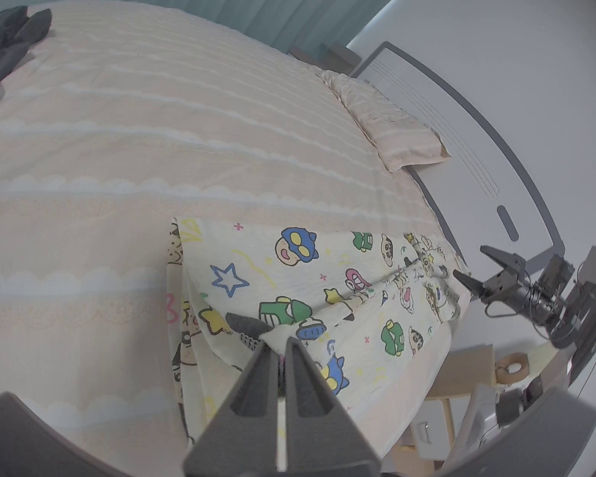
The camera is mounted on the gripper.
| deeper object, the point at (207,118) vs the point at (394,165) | the point at (394,165) |
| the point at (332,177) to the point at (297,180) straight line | 9.3 cm |
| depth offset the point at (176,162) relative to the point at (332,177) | -16.7 cm |
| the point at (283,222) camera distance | 20.6 cm |
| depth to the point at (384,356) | 19.6 cm |
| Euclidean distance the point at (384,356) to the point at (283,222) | 18.8 cm |
